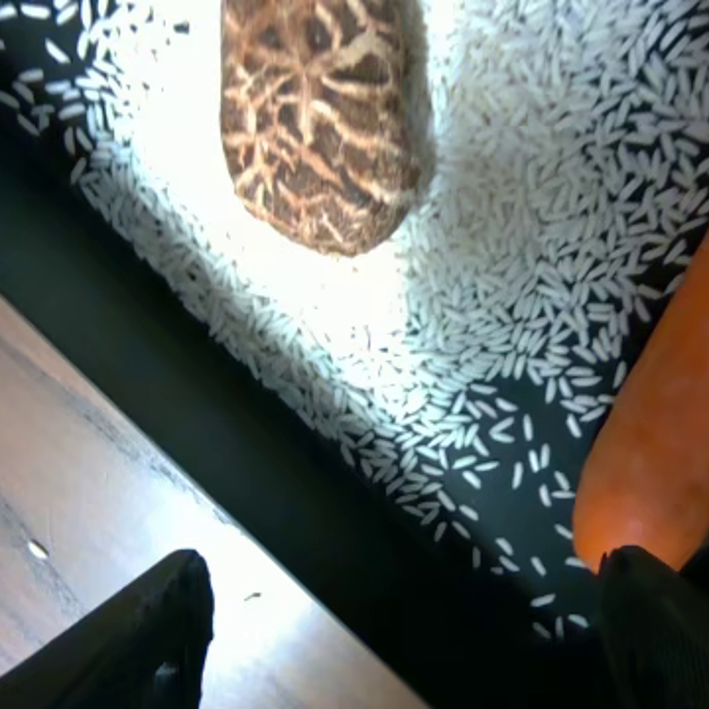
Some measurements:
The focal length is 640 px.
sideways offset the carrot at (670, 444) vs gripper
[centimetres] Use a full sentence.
The side-to-side move that centers the gripper on the carrot at (670, 444) is 6 centimetres to the right.

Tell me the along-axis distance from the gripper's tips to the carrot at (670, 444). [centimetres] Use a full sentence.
Looking down the gripper's axis, the fingertips are behind the carrot at (670, 444) by 4 centimetres.

